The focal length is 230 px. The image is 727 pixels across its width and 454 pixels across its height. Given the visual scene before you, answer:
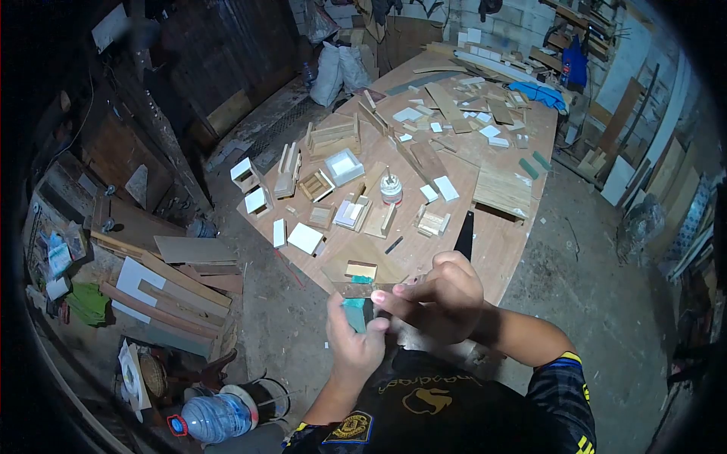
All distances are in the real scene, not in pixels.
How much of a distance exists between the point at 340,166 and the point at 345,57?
2.077 m

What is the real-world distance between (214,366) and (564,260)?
2.836 metres

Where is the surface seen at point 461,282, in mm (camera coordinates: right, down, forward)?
(78, 43, 203)

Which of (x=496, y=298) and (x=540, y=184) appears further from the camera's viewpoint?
(x=540, y=184)

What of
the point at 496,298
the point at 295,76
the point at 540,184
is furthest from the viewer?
the point at 295,76

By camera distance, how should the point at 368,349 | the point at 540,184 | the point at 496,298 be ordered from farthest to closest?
the point at 540,184 → the point at 496,298 → the point at 368,349

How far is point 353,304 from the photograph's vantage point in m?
0.213

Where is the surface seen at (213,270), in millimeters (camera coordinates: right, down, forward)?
(-1275, 281, 1493)

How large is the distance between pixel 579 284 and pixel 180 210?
14.855ft

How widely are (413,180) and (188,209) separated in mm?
3051

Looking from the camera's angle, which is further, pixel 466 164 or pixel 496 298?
pixel 466 164

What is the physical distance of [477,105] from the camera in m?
1.115

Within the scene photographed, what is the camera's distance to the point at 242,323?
1.484 m

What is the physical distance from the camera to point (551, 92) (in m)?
1.053

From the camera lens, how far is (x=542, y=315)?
4.299 ft

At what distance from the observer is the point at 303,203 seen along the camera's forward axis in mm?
961

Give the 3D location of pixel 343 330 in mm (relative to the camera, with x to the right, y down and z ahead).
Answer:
(-36, 105, 237)

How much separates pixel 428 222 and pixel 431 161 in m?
0.295

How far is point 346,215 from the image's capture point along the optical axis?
0.874 m

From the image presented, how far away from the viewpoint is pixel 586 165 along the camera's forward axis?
64.73 inches

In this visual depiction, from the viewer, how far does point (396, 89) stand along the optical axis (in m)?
1.259

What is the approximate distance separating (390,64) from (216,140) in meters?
2.721
